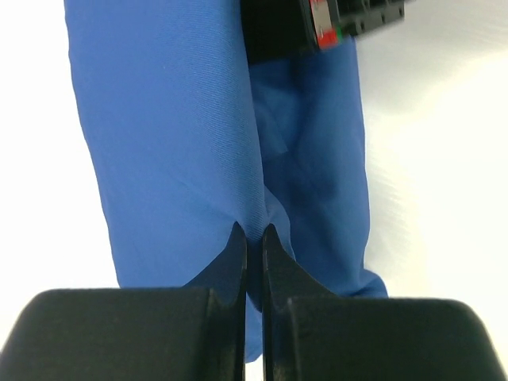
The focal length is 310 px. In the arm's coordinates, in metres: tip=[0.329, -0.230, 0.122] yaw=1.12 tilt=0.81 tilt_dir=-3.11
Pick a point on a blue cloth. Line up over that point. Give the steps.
Blue cloth: pixel (203, 143)
Spot straight below the gripper: (306, 205)
Gap right in the picture ≈ -0.020 m
Gap up in the picture ≈ 0.044 m
Picture right, in the arm's axes = (cos(yaw), sin(yaw)) = (cos(1.12), sin(1.12)) = (0.436, 0.900)
Picture up, in the arm's axes = (-sin(yaw), cos(yaw)) = (-0.900, 0.436)
Move = gap right × picture right + gap up × picture up = -0.020 × (0.436, 0.900) + 0.044 × (-0.900, 0.436) = (-0.048, 0.001) m
Goal = tip + move = (0.329, -0.230) + (-0.048, 0.001) = (0.281, -0.229) m
Distance to move = √((-0.048)² + 0.001²) = 0.048 m
Lined up before the move (within 0.02 m)? 0.048 ≥ 0.02, so no
